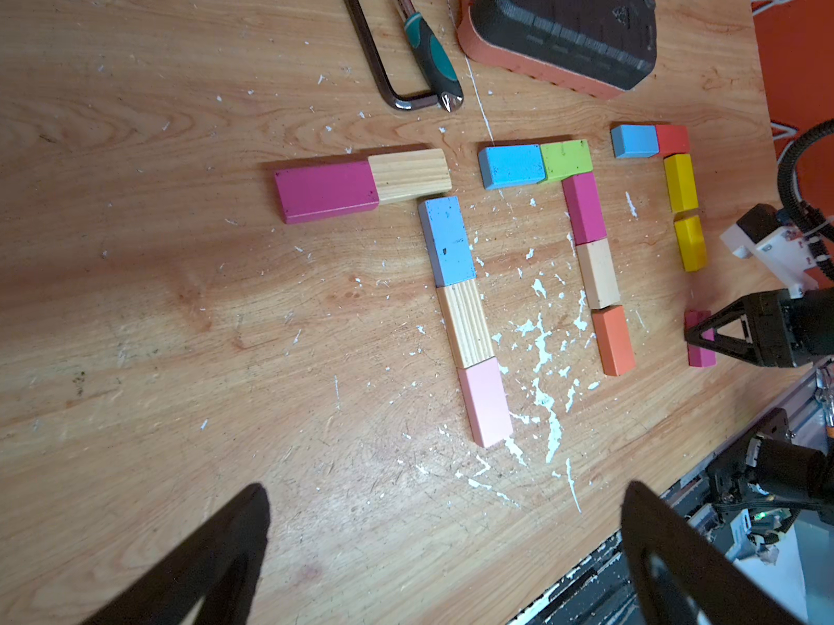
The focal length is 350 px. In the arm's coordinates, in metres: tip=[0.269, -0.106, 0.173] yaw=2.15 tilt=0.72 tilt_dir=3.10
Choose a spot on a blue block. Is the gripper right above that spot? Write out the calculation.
Blue block: pixel (633, 141)
Spot straight below the gripper: (338, 406)
Offset right in the picture ≈ 0.292 m
Offset up in the picture ≈ 0.234 m
Picture right, in the arm's axes = (cos(yaw), sin(yaw)) = (cos(2.15), sin(2.15)) = (-0.547, 0.837)
Picture up, in the arm's axes = (-sin(yaw), cos(yaw)) = (-0.837, -0.547)
Move = offset right × picture right + offset up × picture up = 0.292 × (-0.547, 0.837) + 0.234 × (-0.837, -0.547) = (-0.356, 0.116) m
New position = tip + move = (0.269, -0.106) + (-0.356, 0.116) = (-0.087, 0.010) m
Length of the move = √((-0.356)² + 0.116²) = 0.374 m
Lined up (within 0.02 m)? 0.374 ≥ 0.02, so no
